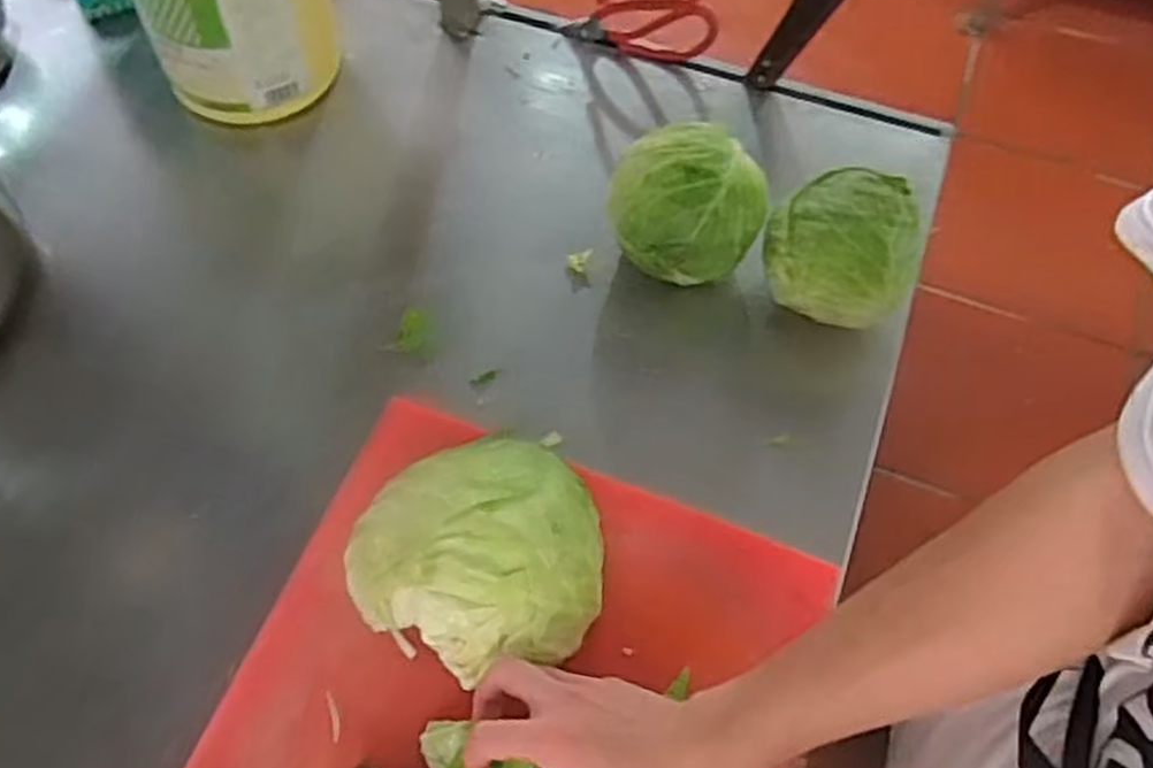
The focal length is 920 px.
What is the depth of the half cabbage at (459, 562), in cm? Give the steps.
Edge pixels: (344, 562), (604, 562)
True size: about 16.6 cm
Size in the image = 604 - 344 = 260 px
Depth = focal length * true size / size in the image = 920 * 16.6 / 260 = 58.7 cm
